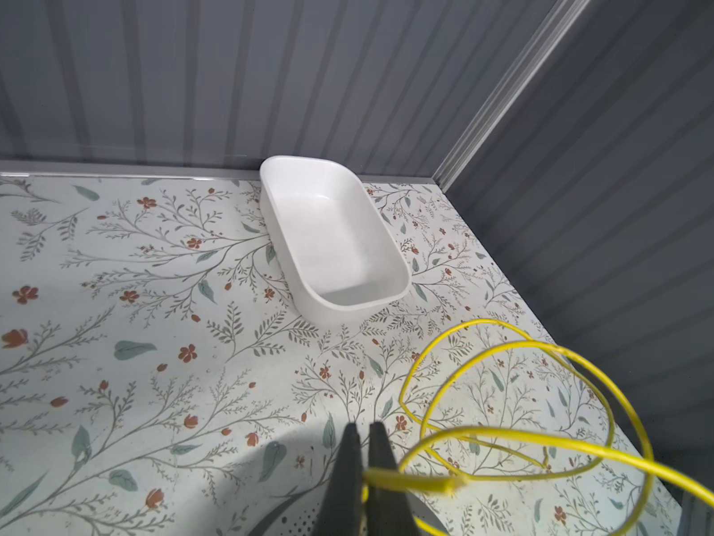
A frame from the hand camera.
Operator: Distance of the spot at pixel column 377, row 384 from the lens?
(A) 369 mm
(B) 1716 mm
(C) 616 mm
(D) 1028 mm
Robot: A
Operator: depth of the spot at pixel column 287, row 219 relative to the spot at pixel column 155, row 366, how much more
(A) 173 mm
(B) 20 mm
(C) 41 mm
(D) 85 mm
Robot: A
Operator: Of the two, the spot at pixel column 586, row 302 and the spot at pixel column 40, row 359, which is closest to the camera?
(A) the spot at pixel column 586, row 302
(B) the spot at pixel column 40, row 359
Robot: B
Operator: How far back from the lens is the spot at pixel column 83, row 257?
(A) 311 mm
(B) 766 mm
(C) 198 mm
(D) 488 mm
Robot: A
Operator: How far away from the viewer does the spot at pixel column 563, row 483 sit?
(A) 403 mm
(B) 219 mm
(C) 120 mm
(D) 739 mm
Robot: A
